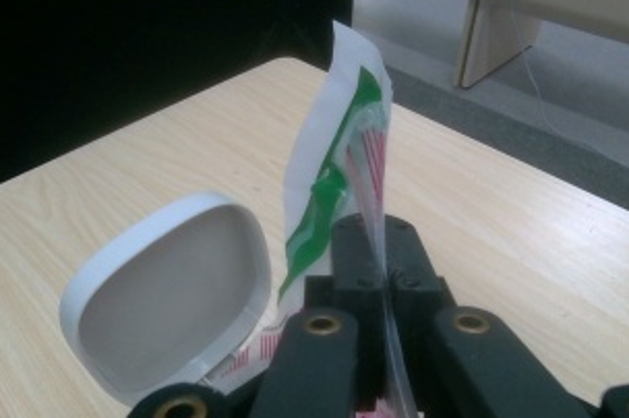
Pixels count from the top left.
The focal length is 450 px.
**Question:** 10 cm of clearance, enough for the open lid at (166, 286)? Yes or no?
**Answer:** yes

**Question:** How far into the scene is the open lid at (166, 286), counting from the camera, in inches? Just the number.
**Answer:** 6.1

